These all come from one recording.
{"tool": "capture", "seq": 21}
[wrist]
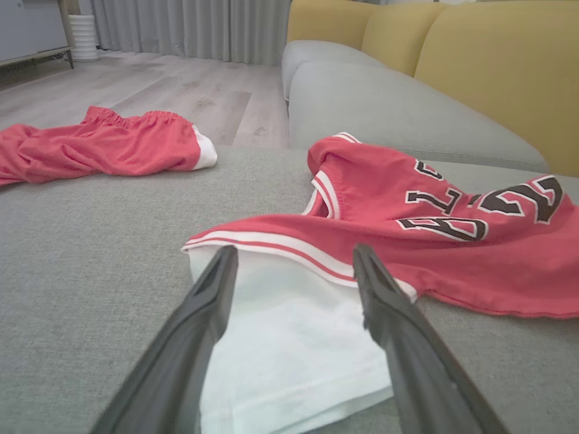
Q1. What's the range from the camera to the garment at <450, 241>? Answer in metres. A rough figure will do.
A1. 0.2 m

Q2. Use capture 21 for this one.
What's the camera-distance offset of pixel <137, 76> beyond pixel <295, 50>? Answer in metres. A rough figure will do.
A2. 0.4 m

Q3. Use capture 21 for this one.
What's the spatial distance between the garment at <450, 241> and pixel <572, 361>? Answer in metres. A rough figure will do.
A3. 0.1 m

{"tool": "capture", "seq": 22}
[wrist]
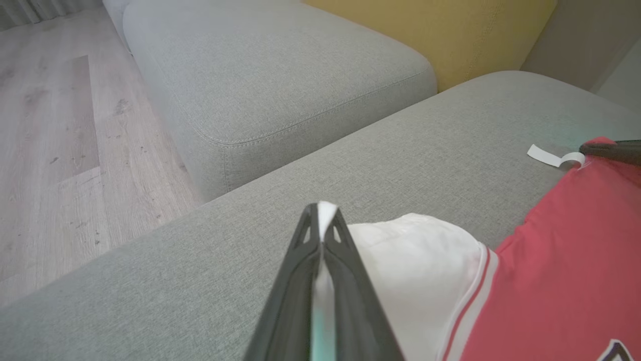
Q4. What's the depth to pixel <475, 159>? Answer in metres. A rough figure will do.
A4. 0.3 m

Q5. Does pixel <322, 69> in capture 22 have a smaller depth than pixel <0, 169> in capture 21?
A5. Nope

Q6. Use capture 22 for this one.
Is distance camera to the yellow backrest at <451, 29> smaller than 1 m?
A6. Yep

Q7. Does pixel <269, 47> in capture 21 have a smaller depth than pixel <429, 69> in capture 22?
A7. Nope

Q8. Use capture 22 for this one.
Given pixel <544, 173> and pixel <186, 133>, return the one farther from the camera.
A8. Pixel <186, 133>

